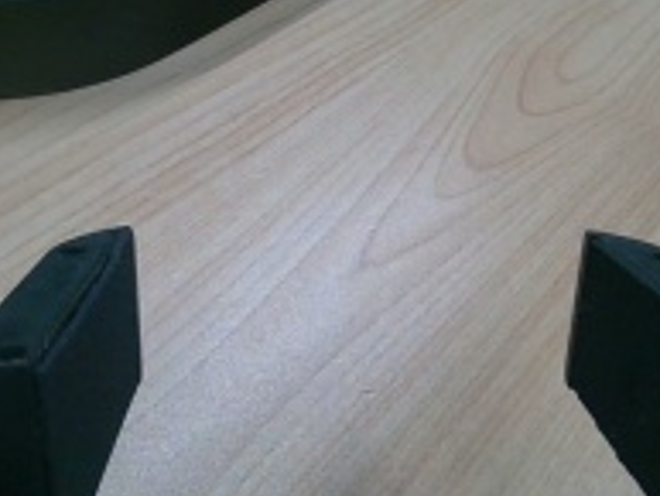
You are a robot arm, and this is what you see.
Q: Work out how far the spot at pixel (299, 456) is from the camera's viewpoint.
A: approx. 0.141m
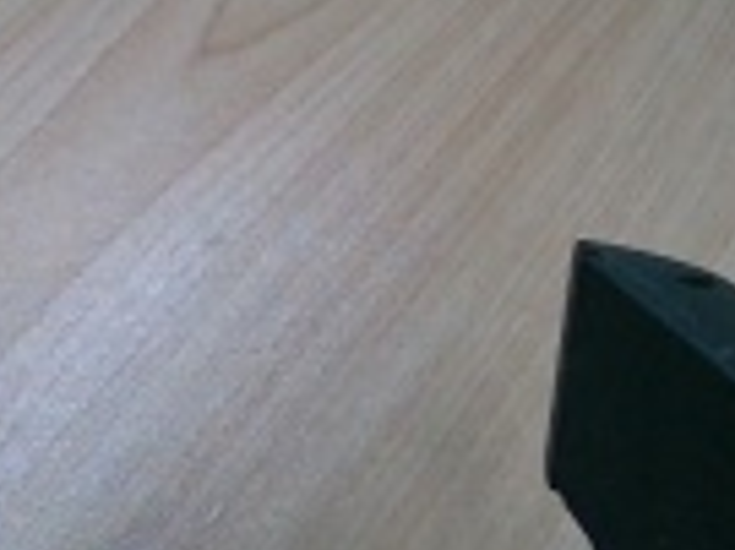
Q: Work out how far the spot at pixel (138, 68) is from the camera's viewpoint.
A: approx. 0.164m
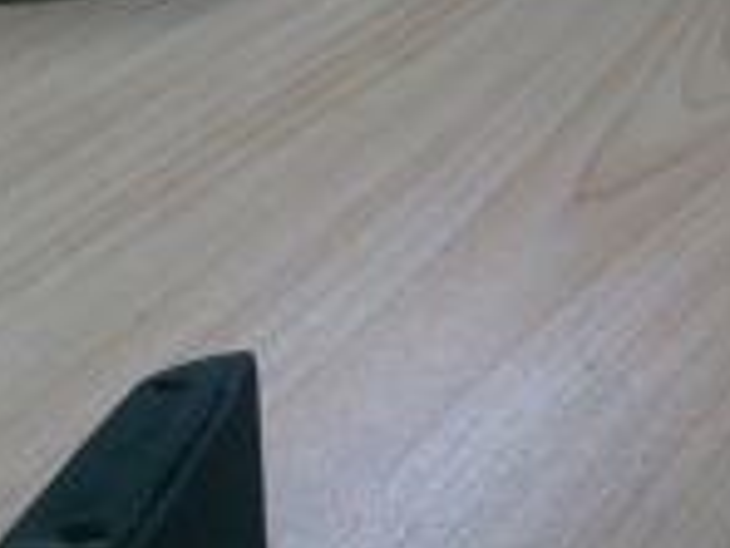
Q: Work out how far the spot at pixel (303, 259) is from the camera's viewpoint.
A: approx. 0.167m
